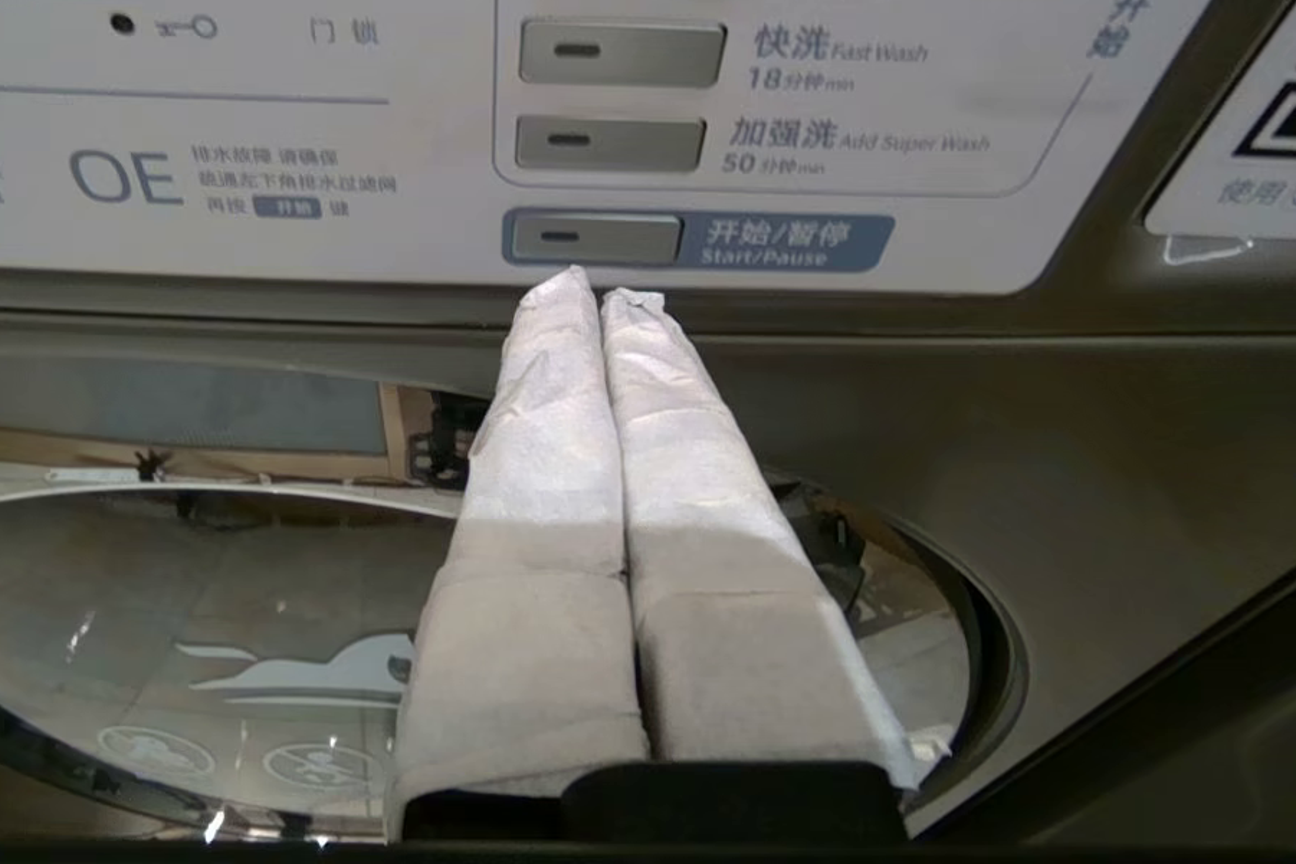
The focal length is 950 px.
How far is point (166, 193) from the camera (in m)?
0.158
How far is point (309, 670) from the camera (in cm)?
36.8
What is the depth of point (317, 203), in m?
0.160
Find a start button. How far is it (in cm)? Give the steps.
Location: (593, 240)
Edge pixels: (509, 238), (678, 241)
Size in the image = √((678 - 509)² + (241 - 238)²) = 169 px
Real size ≈ 3.0 cm
Depth = focal length · real size / size in the image = 950 · 3.0 / 169 = 16.9 cm
